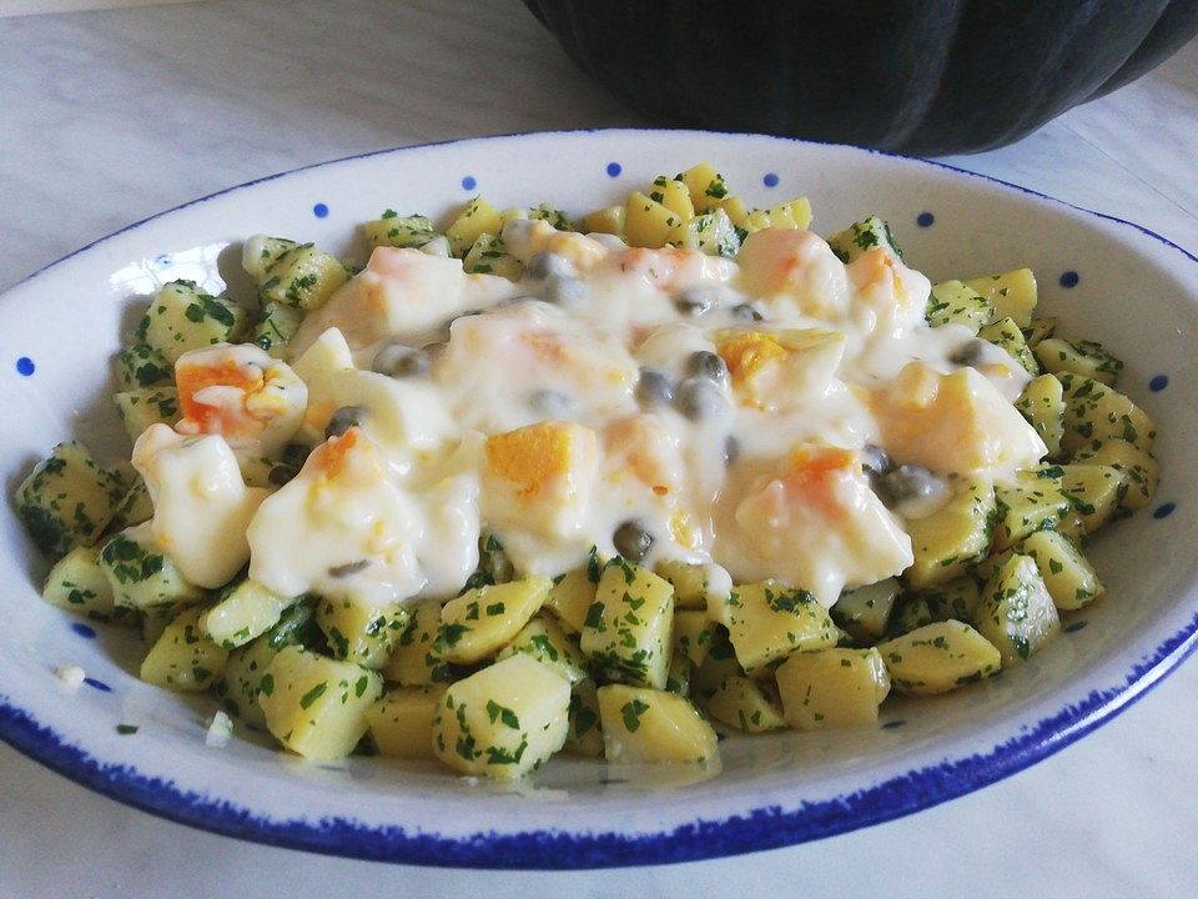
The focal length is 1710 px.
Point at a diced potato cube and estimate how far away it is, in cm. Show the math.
Location: (503, 718)
Endpoints: (433, 751), (569, 687)
Span in the image = √((569 - 433)² + (751 - 687)²) = 150 px
Actual span ≈ 2.7 cm
Depth = focal length · actual span / span in the image = 1710 · 2.7 / 150 = 30.8 cm
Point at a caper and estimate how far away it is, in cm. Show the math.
Location: (906, 485)
Endpoints: (874, 490), (941, 480)
Span in the image = √((941 - 874)² + (490 - 480)²) = 68 px
Actual span ≈ 1.4 cm
Depth = focal length · actual span / span in the image = 1710 · 1.4 / 68 = 35.2 cm
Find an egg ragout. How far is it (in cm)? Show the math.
Location: (588, 421)
Endpoints: (132, 458), (1025, 383)
Span in the image = √((1025 - 132)² + (458 - 383)²) = 896 px
Actual span ≈ 18.7 cm
Depth = focal length · actual span / span in the image = 1710 · 18.7 / 896 = 35.7 cm
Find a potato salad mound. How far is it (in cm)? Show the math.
Location: (594, 487)
Endpoints: (18, 505), (1153, 461)
Span in the image = √((1153 - 18)² + (505 - 461)²) = 1136 px
Actual span ≈ 23.1 cm
Depth = focal length · actual span / span in the image = 1710 · 23.1 / 1136 = 34.8 cm
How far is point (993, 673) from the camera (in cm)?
32.6
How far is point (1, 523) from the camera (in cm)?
34.1
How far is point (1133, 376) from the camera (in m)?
0.394
